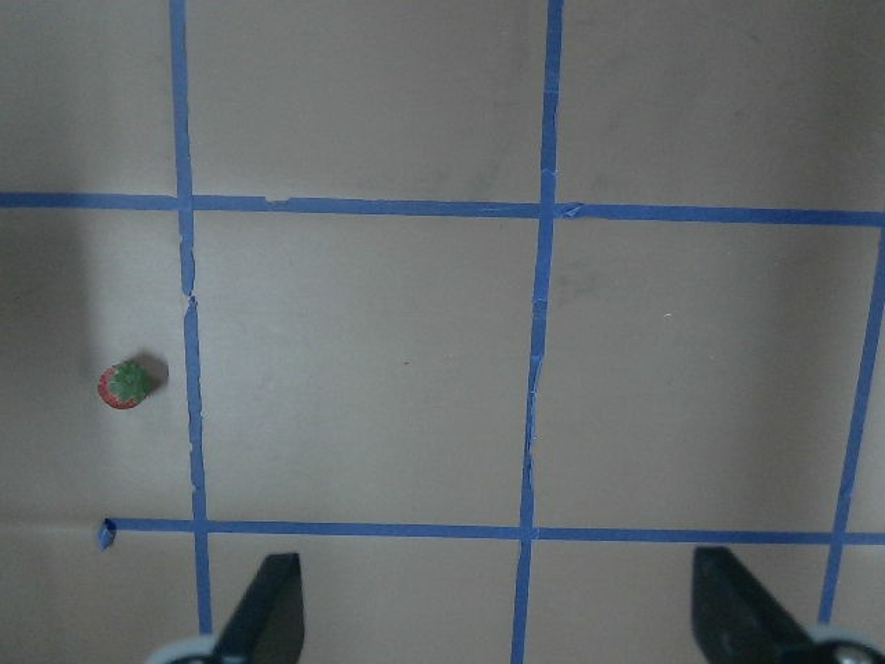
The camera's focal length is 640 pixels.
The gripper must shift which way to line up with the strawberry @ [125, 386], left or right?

left

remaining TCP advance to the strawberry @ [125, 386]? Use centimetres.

26.7

